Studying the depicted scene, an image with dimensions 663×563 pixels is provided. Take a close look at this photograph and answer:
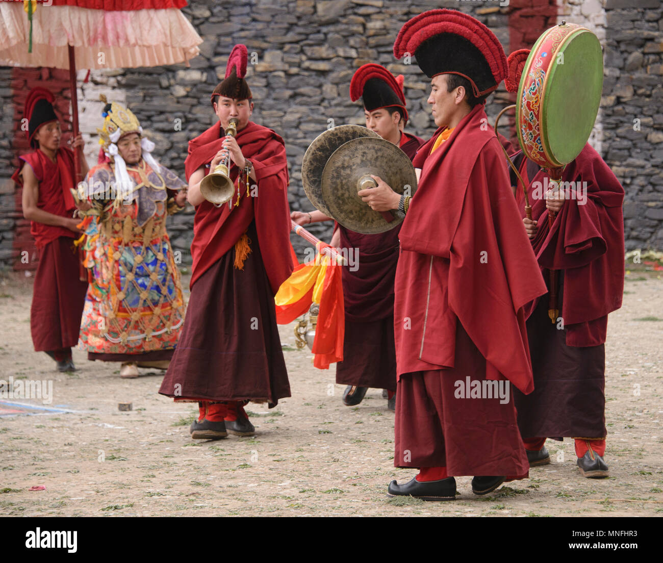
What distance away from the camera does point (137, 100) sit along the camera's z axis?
25641mm

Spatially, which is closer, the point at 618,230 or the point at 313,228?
the point at 618,230

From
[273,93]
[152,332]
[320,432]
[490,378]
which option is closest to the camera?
[490,378]

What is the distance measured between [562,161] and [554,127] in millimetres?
283

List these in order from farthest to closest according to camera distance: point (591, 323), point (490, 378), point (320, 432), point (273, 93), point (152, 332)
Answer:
point (273, 93) → point (152, 332) → point (320, 432) → point (591, 323) → point (490, 378)

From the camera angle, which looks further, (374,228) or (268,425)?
(268,425)

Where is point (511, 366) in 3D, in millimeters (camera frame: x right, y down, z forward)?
(705, 335, 6684)

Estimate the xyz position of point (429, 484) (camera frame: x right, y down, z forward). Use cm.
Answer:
(40, 83, 700)

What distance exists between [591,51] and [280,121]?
1894 centimetres

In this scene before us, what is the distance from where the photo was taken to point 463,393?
22.1 feet

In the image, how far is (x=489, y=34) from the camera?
6977 millimetres

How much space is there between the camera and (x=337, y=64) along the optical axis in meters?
26.5

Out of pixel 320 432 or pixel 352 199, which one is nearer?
pixel 352 199

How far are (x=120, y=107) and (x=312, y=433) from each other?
446 cm

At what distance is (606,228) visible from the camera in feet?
26.6

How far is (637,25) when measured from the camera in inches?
1055

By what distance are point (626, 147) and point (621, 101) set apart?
73 centimetres

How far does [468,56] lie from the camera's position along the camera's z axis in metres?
7.05

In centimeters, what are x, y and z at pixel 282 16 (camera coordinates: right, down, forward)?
(-76, -408, 2619)

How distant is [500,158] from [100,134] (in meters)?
7.27

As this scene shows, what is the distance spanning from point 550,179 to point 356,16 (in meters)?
18.7

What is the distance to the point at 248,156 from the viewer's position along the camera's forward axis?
393 inches

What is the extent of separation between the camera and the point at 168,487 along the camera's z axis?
774 centimetres
